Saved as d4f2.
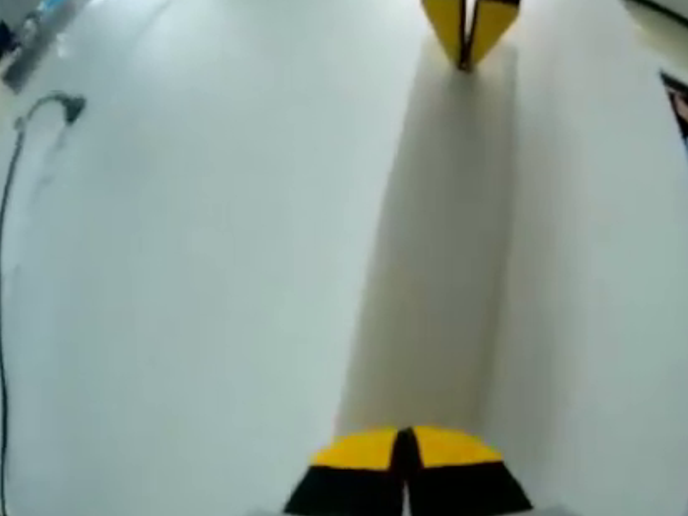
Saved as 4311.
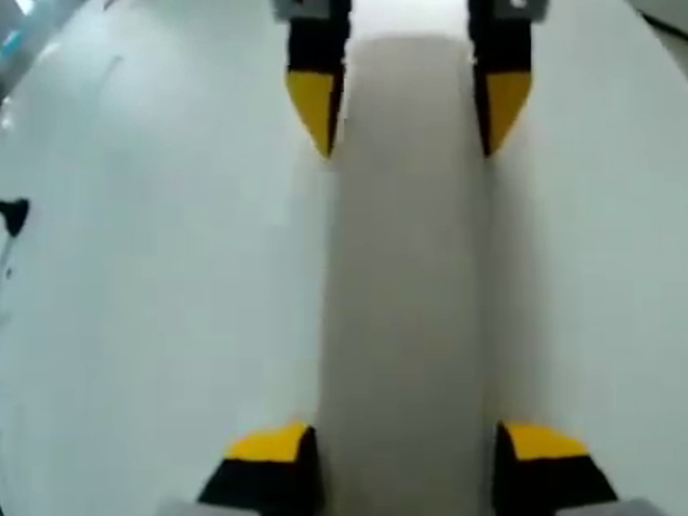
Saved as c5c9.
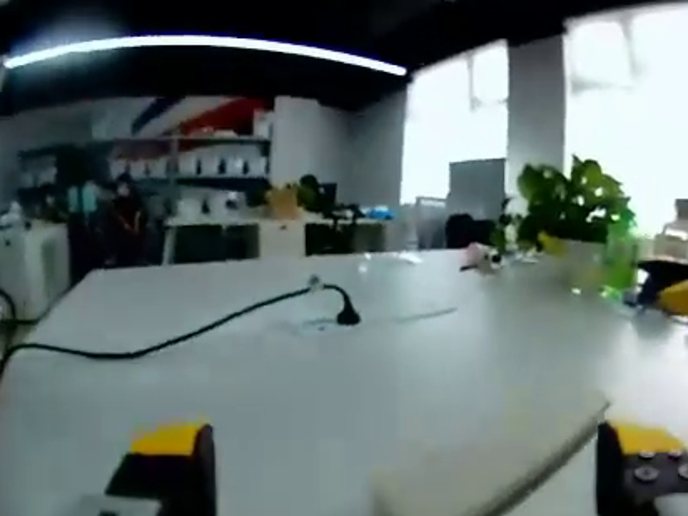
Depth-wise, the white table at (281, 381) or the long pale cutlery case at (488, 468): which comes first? Out of the white table at (281, 381) and the long pale cutlery case at (488, 468), closest to the camera is the long pale cutlery case.
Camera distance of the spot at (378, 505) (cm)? The image puts the spot at (378, 505) at a depth of 18.4 cm.
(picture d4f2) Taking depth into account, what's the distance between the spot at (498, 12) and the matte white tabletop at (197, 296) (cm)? From the spot at (498, 12) to the matte white tabletop at (197, 296) it is 21.1 cm.
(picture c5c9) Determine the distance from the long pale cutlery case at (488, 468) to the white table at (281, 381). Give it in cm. In the real scene, the long pale cutlery case at (488, 468) and the white table at (281, 381) are separated by 22.9 cm, point to point.
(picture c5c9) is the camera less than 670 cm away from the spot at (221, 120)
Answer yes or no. Yes.
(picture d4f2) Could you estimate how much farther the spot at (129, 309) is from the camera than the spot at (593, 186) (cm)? From the camera, the spot at (129, 309) is more distant than the spot at (593, 186) by 3.6 cm.
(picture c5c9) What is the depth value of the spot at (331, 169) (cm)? The camera is separated from the spot at (331, 169) by 528.7 cm.
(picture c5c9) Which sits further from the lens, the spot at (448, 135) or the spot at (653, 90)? Of the two, the spot at (653, 90) and the spot at (448, 135), the farther is the spot at (448, 135).
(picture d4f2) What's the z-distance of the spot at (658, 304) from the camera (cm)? The spot at (658, 304) is at a depth of 12.7 cm.
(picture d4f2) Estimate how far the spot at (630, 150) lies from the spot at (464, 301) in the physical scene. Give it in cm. Measured point to point, the spot at (464, 301) and the spot at (630, 150) are 15.2 cm apart.
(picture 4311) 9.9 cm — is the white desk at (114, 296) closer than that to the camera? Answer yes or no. No.
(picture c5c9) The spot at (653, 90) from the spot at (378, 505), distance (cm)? Taking depth into account, the spot at (653, 90) and the spot at (378, 505) are 278.5 cm apart.
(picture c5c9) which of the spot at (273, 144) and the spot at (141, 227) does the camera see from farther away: From the camera's viewpoint, the farther of the spot at (273, 144) and the spot at (141, 227) is the spot at (273, 144).
